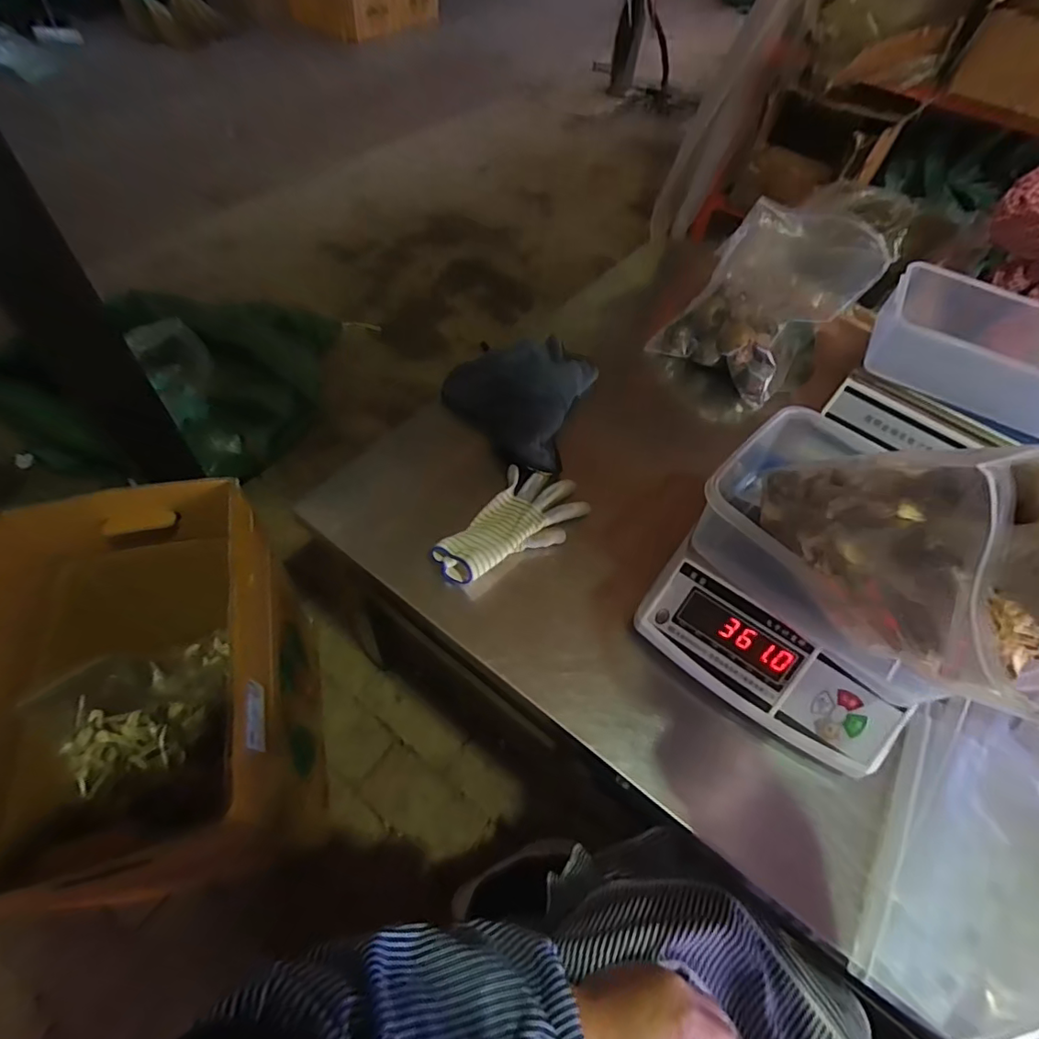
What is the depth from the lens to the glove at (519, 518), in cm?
68.4
